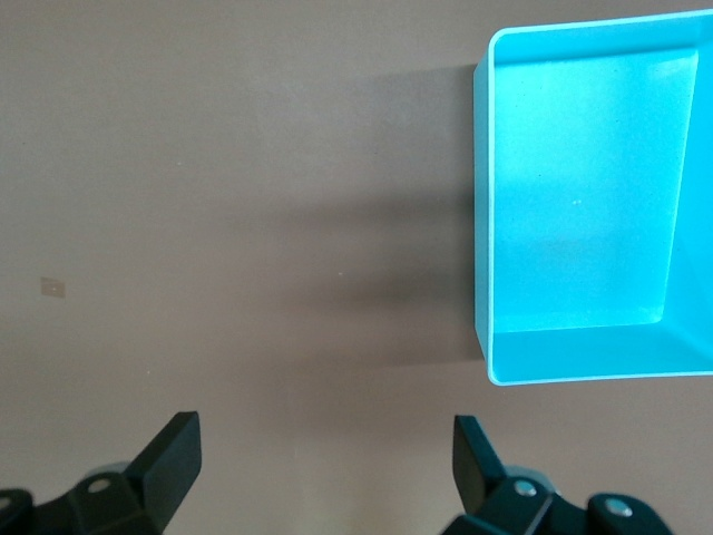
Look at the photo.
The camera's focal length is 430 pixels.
[request] In the wrist camera image, what side-to-side and up-down translation aligns the tool tip with the blue box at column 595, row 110? A rough figure will do. Answer in a sentence.
[reply] For the TCP to aim directly at the blue box, the required in-plane correction is 261 mm to the right and 191 mm up.
[request] Along the tool's pointing axis, how far past the tip is the blue box? A rough figure will do. Answer in a sentence.
[reply] In the gripper's forward direction, the gap from the tips to the blue box measures 306 mm.
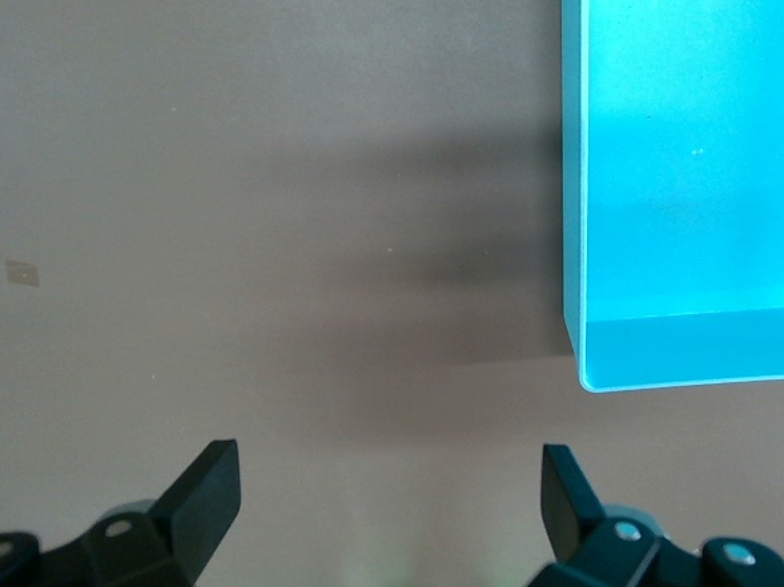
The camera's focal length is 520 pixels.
[request] In the wrist camera image, what side-to-side and up-down translation aligns the tool tip with the blue box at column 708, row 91? A rough figure will do. Answer in a sentence.
[reply] For the TCP to aim directly at the blue box, the required in-plane correction is 240 mm to the right and 174 mm up.
[request] Along the tool's pointing axis, how far past the tip is the blue box? A rough figure will do. Answer in a sentence.
[reply] In the gripper's forward direction, the gap from the tips to the blue box measures 271 mm.
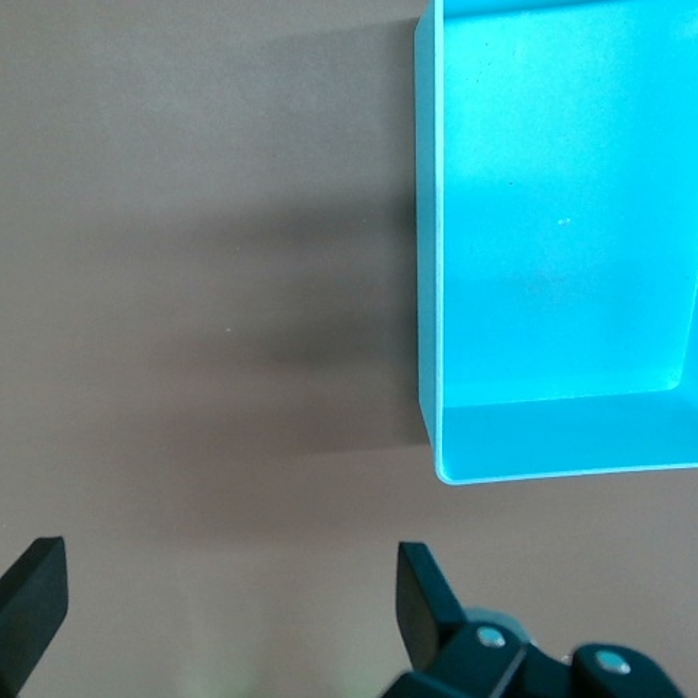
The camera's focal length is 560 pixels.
[request] In the wrist camera image, what side-to-side and up-down translation aligns the tool tip with the blue box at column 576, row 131? A rough figure will do. Answer in a sentence.
[reply] For the TCP to aim directly at the blue box, the required in-plane correction is 235 mm to the right and 191 mm up.
[request] Along the tool's pointing axis, how far past the tip is the blue box? A rough figure will do. Answer in a sentence.
[reply] In the gripper's forward direction, the gap from the tips to the blue box measures 267 mm.
